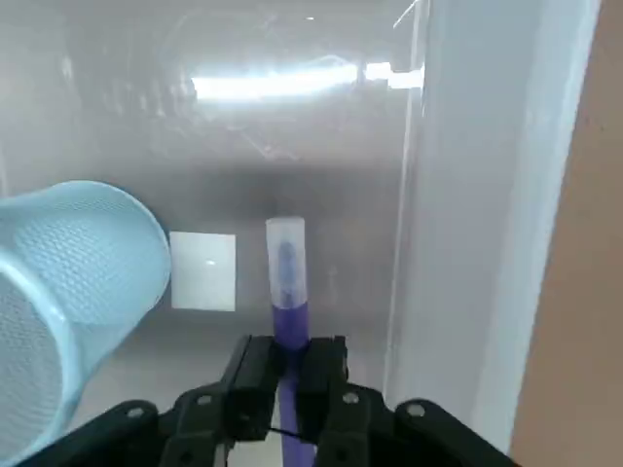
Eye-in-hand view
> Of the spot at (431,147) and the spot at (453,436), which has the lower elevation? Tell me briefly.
It's the spot at (431,147).
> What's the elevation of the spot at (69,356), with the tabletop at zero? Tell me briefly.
It's 3.9 inches up.
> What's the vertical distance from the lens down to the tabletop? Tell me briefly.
The camera is at 7.9 inches.
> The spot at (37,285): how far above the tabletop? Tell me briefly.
It's 3.9 inches up.
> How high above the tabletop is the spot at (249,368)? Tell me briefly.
Its height is 3.8 inches.
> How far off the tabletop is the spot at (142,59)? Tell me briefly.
Its height is 0.0 inches.
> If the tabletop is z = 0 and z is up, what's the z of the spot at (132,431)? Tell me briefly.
Its height is 4.8 inches.
